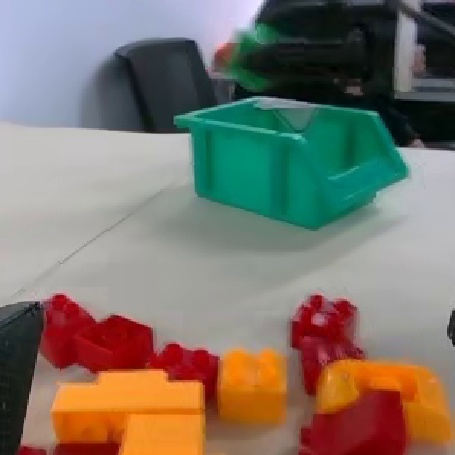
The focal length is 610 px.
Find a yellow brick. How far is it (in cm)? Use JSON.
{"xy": [252, 390], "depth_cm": 27.8}
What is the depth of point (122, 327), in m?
0.330
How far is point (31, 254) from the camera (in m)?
0.478
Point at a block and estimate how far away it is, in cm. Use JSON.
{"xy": [89, 413], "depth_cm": 24.7}
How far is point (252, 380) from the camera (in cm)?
28.1
